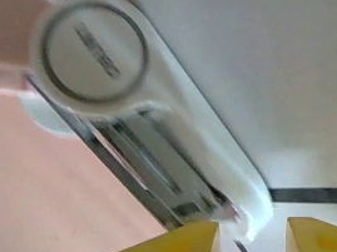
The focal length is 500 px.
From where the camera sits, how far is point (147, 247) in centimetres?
8.2

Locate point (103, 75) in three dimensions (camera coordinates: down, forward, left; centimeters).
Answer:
(-1.0, 10.2, 1.3)

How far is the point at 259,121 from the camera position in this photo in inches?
3.84

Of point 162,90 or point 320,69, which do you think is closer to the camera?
point 320,69

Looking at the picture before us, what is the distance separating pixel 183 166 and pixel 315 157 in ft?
0.107

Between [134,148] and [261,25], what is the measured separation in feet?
0.155

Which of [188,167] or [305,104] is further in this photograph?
[188,167]

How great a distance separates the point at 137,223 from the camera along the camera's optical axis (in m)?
0.188

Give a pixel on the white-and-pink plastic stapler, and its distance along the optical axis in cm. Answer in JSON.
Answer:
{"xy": [154, 119], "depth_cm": 10.8}

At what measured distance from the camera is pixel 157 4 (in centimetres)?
10.0

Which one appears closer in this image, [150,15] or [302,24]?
[302,24]

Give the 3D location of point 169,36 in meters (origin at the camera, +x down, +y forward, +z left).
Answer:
(-0.019, 0.104, 0.000)

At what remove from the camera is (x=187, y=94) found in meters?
0.105

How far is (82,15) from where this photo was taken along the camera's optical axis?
0.336 feet

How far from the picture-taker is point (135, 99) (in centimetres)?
10.3

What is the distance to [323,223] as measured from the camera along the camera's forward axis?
0.084m
